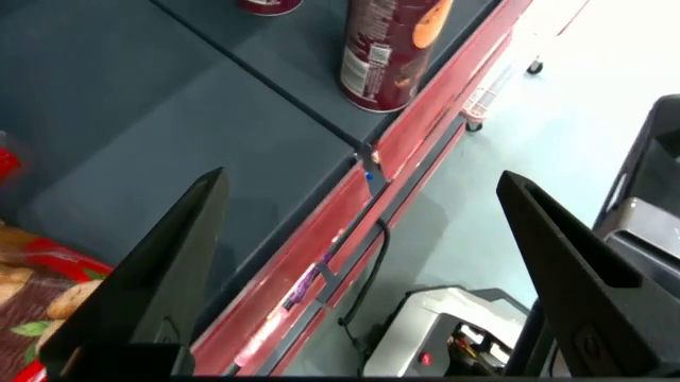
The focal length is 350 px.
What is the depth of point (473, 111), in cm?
135.7
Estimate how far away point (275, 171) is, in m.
0.25
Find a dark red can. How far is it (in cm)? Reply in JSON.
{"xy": [395, 27], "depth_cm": 20.9}
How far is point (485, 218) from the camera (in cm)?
129.2
